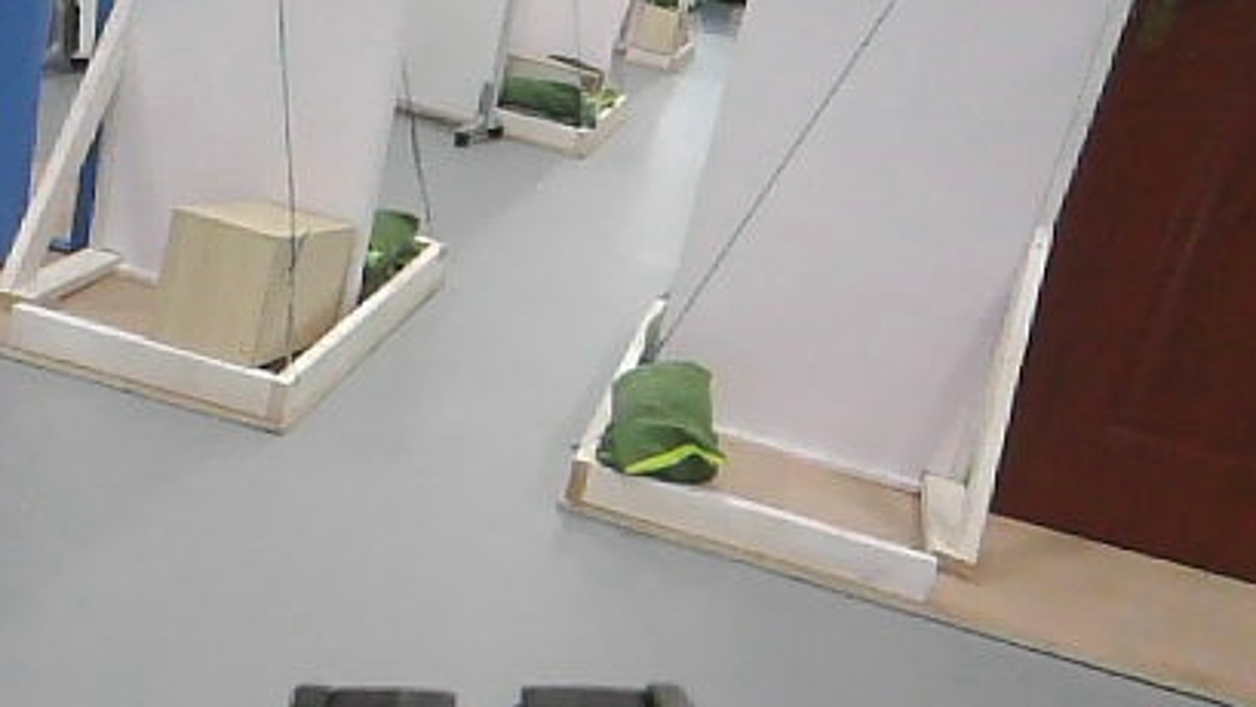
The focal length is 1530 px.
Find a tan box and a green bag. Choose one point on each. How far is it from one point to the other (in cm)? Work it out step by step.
Tan box: pixel (225, 272), depth ≈ 269.9 cm
Green bag: pixel (661, 438), depth ≈ 262.1 cm
Offset across the image ≈ 81.4 cm
Depth offset = 269.9 - 262.1 = 7.8 cm
Straight-line distance = √(offset across the image² + depth offset²) = √(81.4² + 7.8²) = 81.8 cm
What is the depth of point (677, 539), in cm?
262.7
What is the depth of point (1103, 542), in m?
3.007
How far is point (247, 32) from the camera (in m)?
3.023
